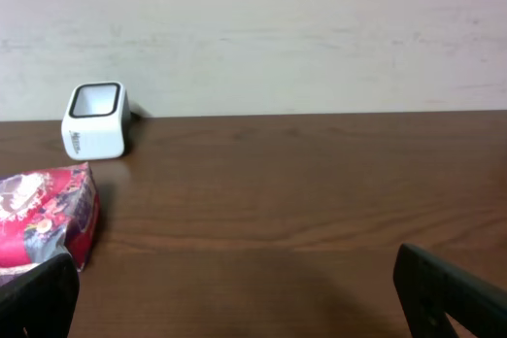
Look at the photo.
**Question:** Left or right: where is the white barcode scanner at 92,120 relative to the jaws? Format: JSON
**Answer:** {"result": "left"}

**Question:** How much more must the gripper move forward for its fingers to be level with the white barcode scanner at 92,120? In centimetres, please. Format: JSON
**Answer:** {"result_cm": 37.2}

